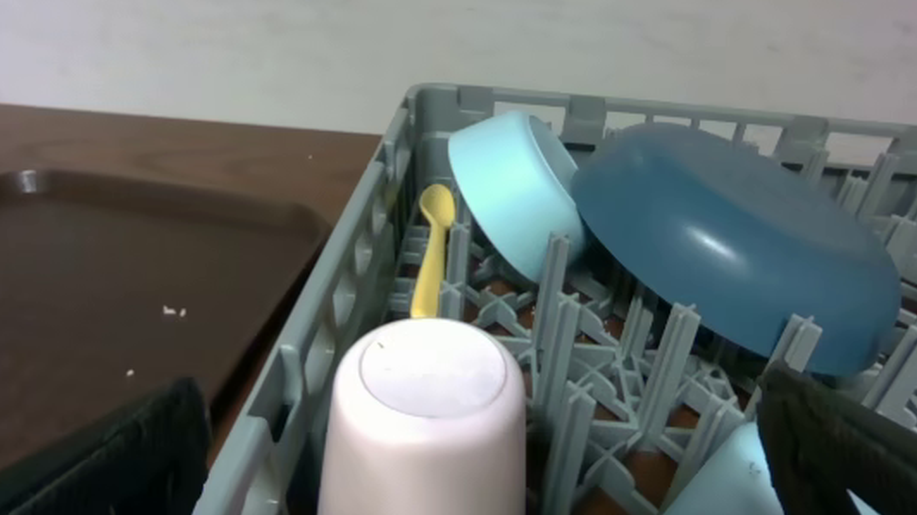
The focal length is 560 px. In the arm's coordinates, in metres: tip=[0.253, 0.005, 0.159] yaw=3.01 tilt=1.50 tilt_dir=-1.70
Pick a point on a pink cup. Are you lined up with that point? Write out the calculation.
Pink cup: at (426, 424)
Spot straight below the gripper: below the image
Error right in the image: about -0.010 m
Error up in the image: about 0.036 m
Image right, in the arm's axes = (cos(yaw), sin(yaw)) = (cos(3.01), sin(3.01)) = (-0.991, 0.131)
Image up, in the arm's axes = (-sin(yaw), cos(yaw)) = (-0.131, -0.991)
Move = error right * image right + error up * image up = -0.010 * (-0.991, 0.131) + 0.036 * (-0.131, -0.991) = (0.005, -0.037) m
Goal = tip + move = (0.253, 0.005) + (0.005, -0.037) = (0.258, -0.032) m
Length of the move = sqrt(0.005^2 + (-0.037)^2) = 0.037 m
Lined up (within 0.02 m)? 0.037 >= 0.02, so no
